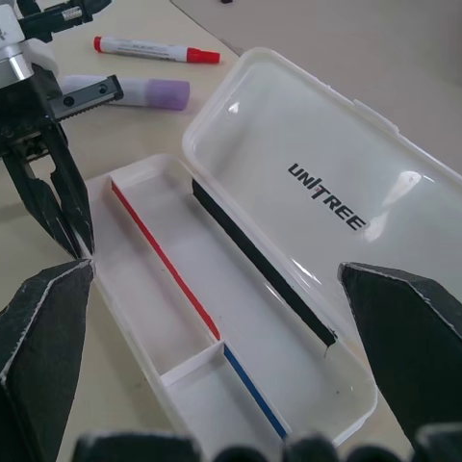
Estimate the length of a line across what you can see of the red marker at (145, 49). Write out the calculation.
Actual size: about 12.6 cm
Endpoints: (95, 43), (220, 58)
Apparent size = sqrt((220 - 95)^2 + (58 - 43)^2) = 126 px
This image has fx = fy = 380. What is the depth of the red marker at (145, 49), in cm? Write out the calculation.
Depth = focal length * actual size / apparent size = 380 * 12.6 / 126 = 38.0 cm
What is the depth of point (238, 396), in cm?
17.8
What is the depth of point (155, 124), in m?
0.31
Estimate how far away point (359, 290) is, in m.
0.09
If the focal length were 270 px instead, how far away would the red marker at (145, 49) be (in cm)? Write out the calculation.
Depth = focal length * actual size / apparent size = 270 * 12.6 / 126 = 27.0 cm
